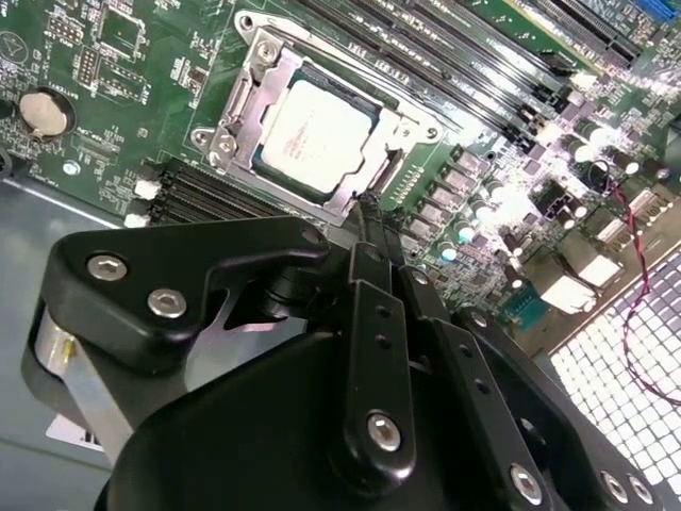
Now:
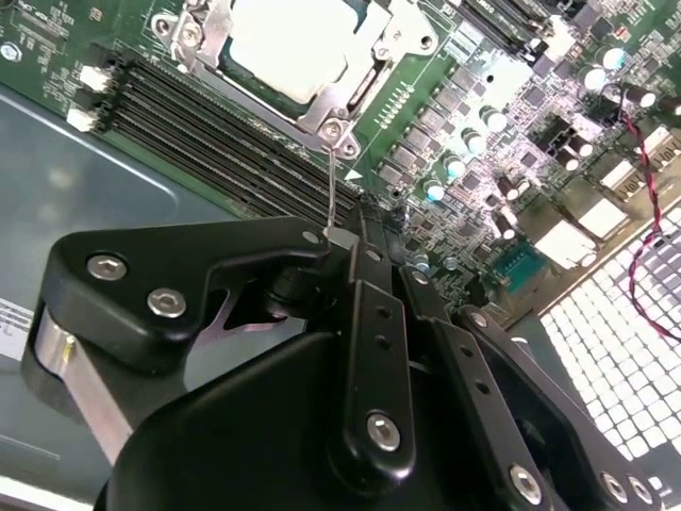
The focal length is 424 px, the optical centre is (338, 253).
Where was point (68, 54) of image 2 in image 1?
[120, 165]
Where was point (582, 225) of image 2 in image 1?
[581, 277]
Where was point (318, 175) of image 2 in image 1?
hidden
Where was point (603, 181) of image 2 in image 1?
[598, 236]
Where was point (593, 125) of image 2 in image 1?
[585, 186]
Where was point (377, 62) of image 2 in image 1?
[390, 153]
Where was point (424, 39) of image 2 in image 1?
[429, 130]
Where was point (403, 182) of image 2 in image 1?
[419, 245]
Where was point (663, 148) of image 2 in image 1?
[649, 206]
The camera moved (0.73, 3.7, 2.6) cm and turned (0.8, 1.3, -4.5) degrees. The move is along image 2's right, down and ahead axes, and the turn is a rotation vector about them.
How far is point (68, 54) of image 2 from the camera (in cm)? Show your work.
In image 1: (120, 165)
Lens distortion: small
Without the rotation = (120, 165) rotated by (-0.8, -1.3, 4.5) degrees = (116, 153)
Shift in y = 153 - 54 = 99 px
Pixels from centre = 153 - 253 = -100 px
Depth = (focal length * move down - pixels from centre * move ahead) / shift = (424 * 3.7 - (-100) * 2.6) / 99 = (1568.8 - (-260)) / 99 = 1828.8 / 99 = 18.5 cm
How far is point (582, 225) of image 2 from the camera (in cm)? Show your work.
In image 1: (581, 277)
Lens distortion: small
Without the rotation = (581, 277) rotated by (-0.8, -1.3, 4.5) degrees = (566, 301)
Shift in y = 301 - 225 = 76 px
Pixels from centre = 301 - 253 = 48 px
Depth = (focal length * move down - pixels from centre * move ahead) / shift = (424 * 3.7 - 48 * 2.6) / 76 = (1568.8 - 124.8) / 76 = 1444 / 76 = 19.0 cm
